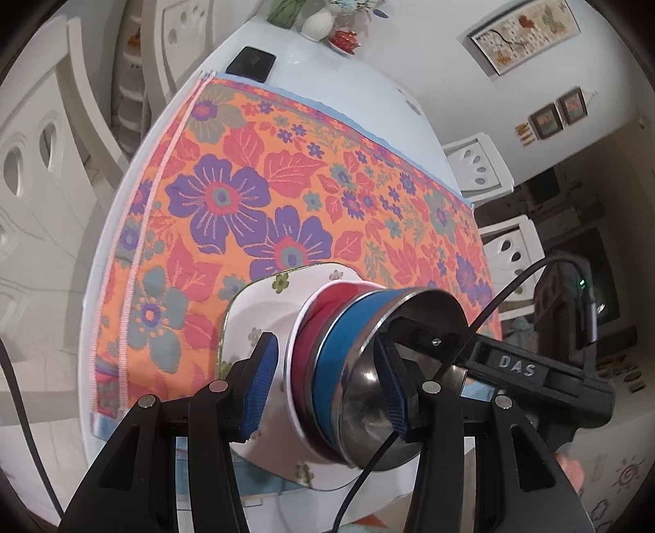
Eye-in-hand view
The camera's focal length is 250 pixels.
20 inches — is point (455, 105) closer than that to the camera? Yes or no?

No

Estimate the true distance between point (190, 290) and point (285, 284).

3.2 inches

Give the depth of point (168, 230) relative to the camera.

7.5 inches

